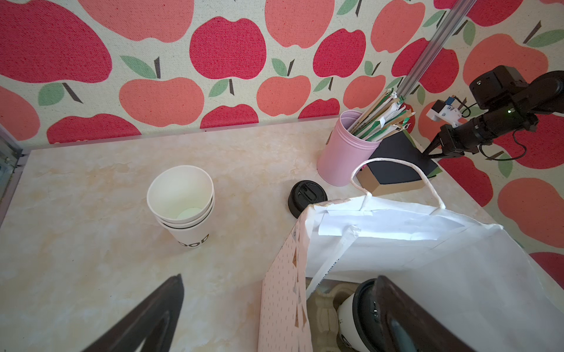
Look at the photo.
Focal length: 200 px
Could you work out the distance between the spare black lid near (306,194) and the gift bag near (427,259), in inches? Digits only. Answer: 9.3
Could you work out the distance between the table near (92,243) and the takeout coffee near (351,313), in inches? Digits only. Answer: 17.5
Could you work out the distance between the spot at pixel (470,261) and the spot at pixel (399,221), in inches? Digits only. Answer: 3.9
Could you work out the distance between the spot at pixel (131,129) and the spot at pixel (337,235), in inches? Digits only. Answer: 22.5
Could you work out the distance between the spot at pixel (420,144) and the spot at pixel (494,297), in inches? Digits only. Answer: 29.3
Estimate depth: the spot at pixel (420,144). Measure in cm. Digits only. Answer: 80.6
